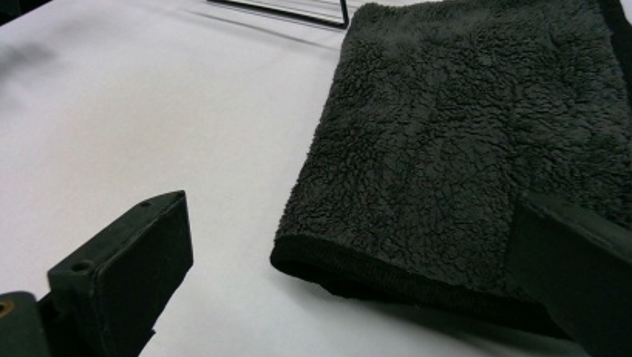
Prompt: Is the spot at pixel (583, 101) farther from the camera than the spot at pixel (407, 251)? Write 1 for yes and 0 for no.
Response: 1

Prompt: Point to the cloth.
Response: (468, 139)

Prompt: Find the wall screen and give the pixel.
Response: I don't see the wall screen anywhere in the frame.

Prompt: Could you estimate how far the spot at pixel (127, 263) is from the camera? Give it in cm.
Response: Looks like 6.4 cm.

